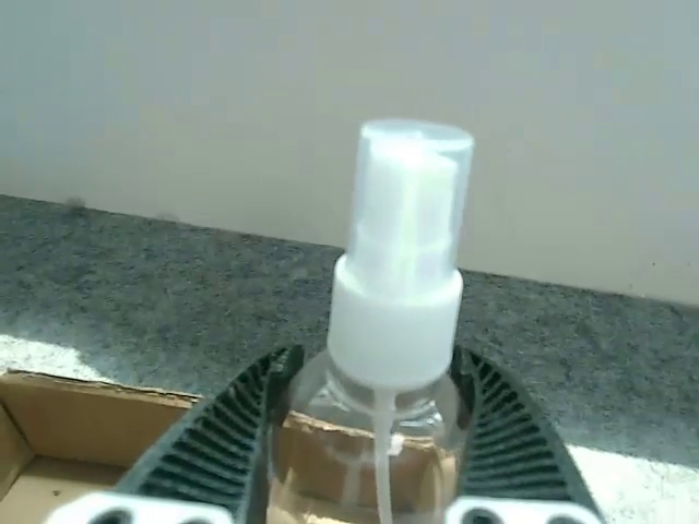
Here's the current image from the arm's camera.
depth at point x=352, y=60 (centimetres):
24.0
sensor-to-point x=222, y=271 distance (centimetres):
27.5
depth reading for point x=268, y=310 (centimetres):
25.2
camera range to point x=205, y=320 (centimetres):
24.4
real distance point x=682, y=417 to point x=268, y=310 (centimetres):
19.6
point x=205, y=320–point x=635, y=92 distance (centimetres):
22.9
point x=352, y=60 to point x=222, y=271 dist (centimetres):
13.1
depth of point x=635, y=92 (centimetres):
22.6
